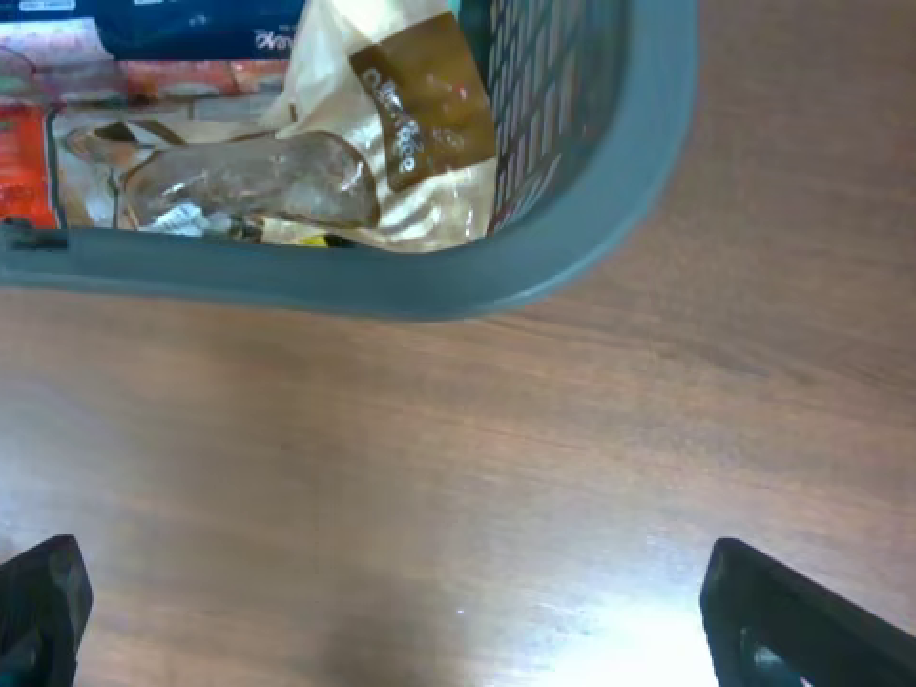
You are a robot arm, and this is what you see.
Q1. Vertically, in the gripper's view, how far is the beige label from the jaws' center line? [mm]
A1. 64 up

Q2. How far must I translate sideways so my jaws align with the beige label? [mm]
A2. 8 to the right

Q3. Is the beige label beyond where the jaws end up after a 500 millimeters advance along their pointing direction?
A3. No.

